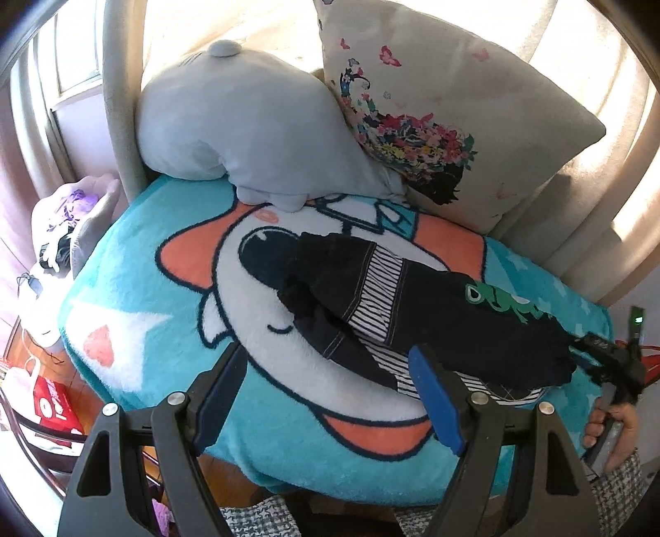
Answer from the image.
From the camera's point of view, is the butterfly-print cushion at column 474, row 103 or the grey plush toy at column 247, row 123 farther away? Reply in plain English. Seen from the camera, of the grey plush toy at column 247, row 123 and the butterfly-print cushion at column 474, row 103 the further one is the grey plush toy.
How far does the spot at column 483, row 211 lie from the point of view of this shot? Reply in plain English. The spot at column 483, row 211 appears at a camera distance of 324 mm.
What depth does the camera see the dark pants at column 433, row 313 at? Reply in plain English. The distance between the lens and the dark pants at column 433, row 313 is 265 mm.
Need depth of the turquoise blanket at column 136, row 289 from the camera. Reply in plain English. Relative to the camera, the turquoise blanket at column 136, row 289 sits at a depth of 240 mm.
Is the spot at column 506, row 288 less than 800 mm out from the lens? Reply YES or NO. YES.
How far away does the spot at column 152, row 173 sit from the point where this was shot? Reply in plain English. The photo places the spot at column 152, row 173 at a depth of 351 mm.
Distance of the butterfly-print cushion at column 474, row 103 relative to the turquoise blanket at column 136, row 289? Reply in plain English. Straight-line distance, the turquoise blanket at column 136, row 289 to the butterfly-print cushion at column 474, row 103: 429 mm.
